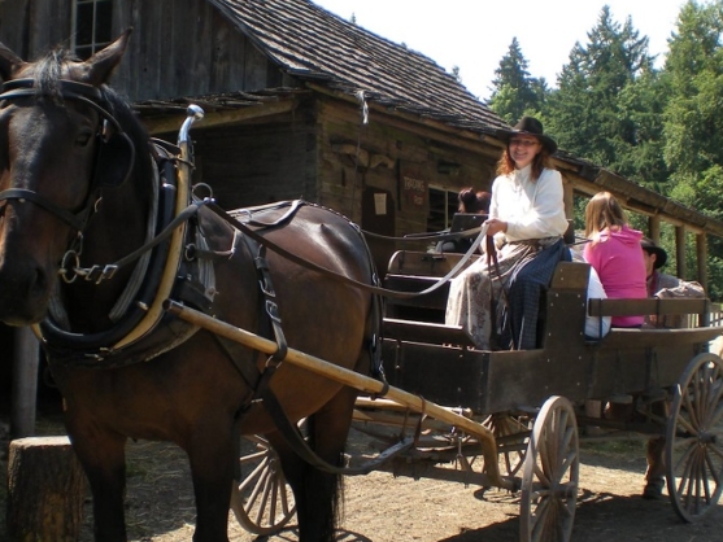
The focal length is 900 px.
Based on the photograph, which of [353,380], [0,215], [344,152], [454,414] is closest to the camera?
[0,215]

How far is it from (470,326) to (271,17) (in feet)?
26.5

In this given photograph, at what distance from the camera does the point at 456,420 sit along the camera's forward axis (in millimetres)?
4400

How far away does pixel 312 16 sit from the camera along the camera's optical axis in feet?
45.3

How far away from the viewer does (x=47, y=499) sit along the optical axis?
496 cm

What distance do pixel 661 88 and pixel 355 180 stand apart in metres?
54.1

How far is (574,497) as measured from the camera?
489cm

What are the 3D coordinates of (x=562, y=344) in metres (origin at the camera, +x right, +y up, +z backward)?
(1.13, -0.41, -5.00)

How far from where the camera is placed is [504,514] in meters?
6.06

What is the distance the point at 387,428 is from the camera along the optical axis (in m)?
8.18

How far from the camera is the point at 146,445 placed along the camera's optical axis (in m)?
8.04

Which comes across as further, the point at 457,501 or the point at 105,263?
the point at 457,501

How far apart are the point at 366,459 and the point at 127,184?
6.81ft

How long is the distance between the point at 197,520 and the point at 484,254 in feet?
8.21

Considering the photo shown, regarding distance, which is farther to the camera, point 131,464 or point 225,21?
point 225,21

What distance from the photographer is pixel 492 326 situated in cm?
498

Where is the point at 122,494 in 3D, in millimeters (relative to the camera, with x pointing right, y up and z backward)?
(-877, -824, -3350)

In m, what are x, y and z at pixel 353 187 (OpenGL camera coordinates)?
(-0.08, 0.93, -10.03)

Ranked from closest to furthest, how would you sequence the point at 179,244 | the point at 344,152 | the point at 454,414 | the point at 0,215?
1. the point at 0,215
2. the point at 179,244
3. the point at 454,414
4. the point at 344,152

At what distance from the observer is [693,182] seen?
4834 centimetres

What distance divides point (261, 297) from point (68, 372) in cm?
75

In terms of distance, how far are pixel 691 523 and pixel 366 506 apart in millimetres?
2157

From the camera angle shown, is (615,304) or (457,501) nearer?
(615,304)
